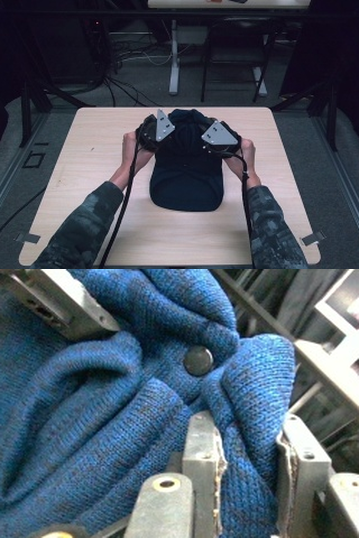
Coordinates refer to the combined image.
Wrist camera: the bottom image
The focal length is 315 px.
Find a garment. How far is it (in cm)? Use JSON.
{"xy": [89, 423], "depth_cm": 11.9}
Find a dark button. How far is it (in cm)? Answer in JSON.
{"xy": [199, 358], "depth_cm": 11.9}
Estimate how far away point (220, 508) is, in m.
0.082
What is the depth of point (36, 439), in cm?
12.9
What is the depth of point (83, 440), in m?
0.121
